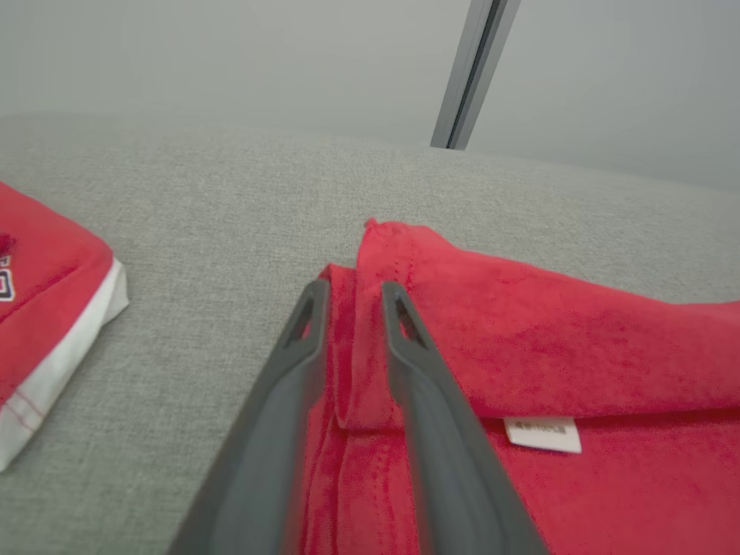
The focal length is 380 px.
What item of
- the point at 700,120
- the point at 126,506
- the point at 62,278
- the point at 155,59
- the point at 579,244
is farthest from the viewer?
the point at 700,120

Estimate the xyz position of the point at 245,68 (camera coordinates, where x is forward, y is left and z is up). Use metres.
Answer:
(0.537, 0.181, 0.305)

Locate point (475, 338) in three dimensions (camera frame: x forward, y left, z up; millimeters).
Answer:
(140, -39, -22)

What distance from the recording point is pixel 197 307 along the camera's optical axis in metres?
0.16

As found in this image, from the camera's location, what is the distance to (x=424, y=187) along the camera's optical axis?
0.898ft

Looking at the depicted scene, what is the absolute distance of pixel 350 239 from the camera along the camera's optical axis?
212 mm

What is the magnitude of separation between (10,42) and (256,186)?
1.880ft

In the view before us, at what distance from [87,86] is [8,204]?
1.669 feet

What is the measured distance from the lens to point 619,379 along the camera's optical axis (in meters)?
0.14

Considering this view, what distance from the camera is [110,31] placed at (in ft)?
1.62

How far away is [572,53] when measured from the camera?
0.55 metres

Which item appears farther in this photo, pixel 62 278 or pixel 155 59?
pixel 155 59

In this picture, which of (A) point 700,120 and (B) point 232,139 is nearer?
(B) point 232,139

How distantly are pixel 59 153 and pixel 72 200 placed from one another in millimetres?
76

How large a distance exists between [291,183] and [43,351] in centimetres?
16.6

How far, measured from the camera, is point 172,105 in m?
0.57

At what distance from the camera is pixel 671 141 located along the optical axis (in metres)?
0.64

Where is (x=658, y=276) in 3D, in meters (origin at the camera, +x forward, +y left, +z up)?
(0.228, -0.176, 0.001)

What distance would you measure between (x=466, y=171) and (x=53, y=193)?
28.7cm

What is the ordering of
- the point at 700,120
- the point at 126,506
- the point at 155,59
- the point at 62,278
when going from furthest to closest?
the point at 700,120 > the point at 155,59 > the point at 62,278 > the point at 126,506

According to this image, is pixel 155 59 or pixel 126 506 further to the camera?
pixel 155 59

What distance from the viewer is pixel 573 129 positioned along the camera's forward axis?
0.63 meters

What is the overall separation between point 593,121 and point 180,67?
65.7 cm
